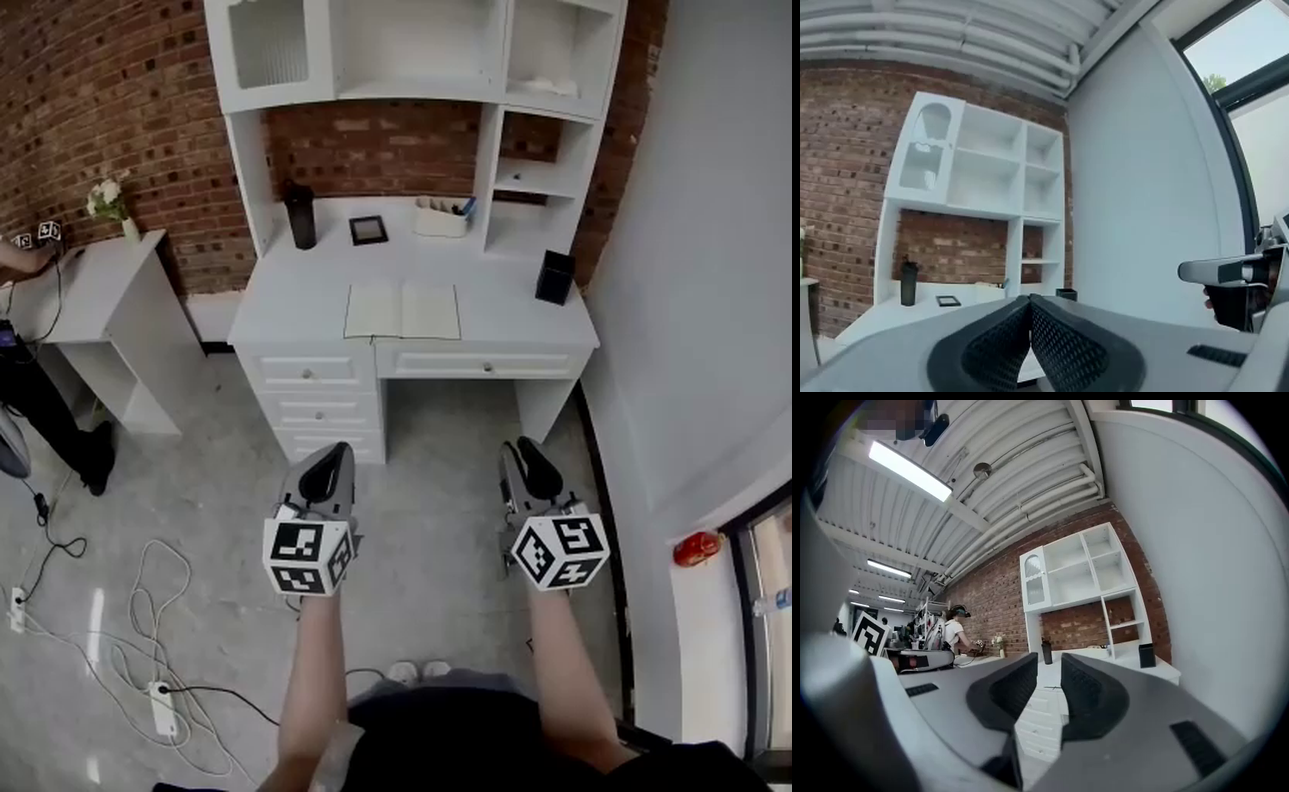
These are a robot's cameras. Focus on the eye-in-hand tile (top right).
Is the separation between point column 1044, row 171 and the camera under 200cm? yes
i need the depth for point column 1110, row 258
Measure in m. 1.157
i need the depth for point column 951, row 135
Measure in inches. 33.7
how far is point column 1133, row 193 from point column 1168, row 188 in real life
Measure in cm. 23.3
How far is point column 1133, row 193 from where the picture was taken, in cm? 111.0
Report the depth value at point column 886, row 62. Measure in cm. 100.7
